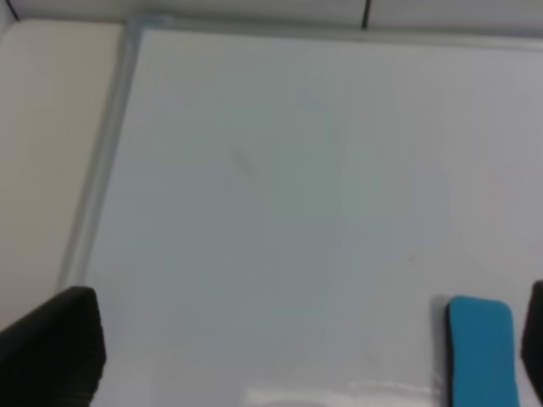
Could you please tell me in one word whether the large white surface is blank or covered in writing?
Blank
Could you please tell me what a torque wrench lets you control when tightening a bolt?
The tightening torque applied
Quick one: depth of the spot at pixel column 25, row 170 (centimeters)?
approx. 43.8 cm
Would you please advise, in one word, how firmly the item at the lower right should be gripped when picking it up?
Gently
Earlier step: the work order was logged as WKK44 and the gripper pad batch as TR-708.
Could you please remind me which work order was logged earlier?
Work order WKK44
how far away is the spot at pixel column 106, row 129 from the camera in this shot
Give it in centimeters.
approx. 45.6 cm
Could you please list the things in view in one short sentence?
There is a framed whiteboard, a blue and black block that looks like an eraser, and two dark gripper fingers.
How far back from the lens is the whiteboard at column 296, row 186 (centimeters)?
approx. 43.8 cm
